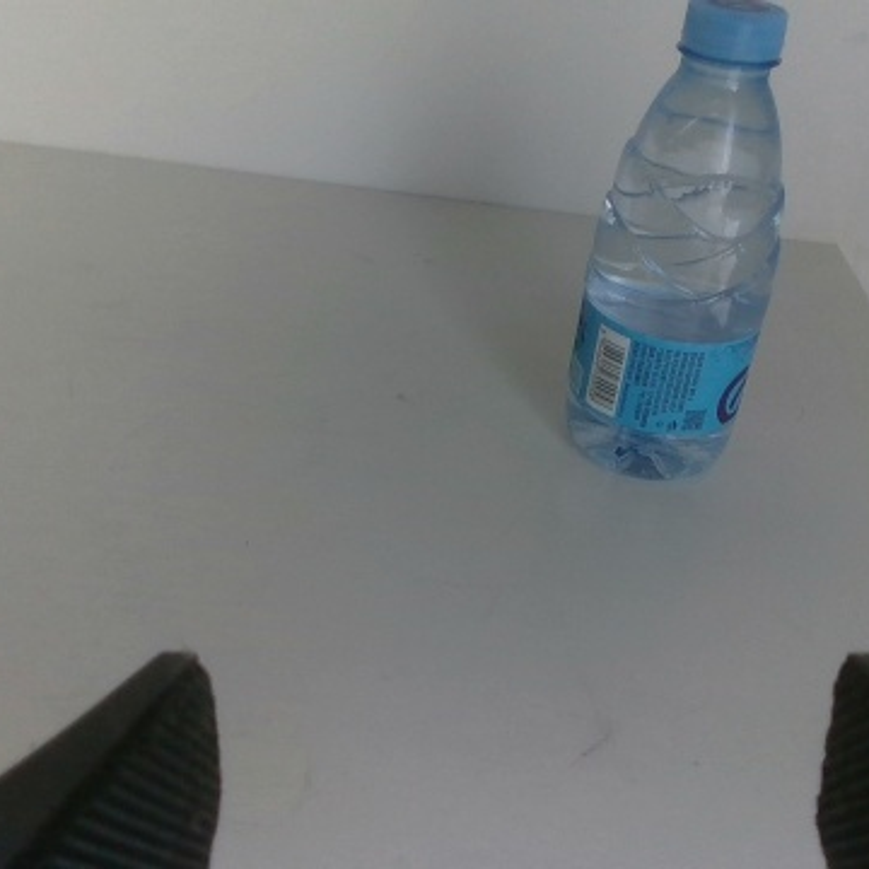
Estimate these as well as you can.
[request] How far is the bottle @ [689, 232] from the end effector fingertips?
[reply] 10.6in
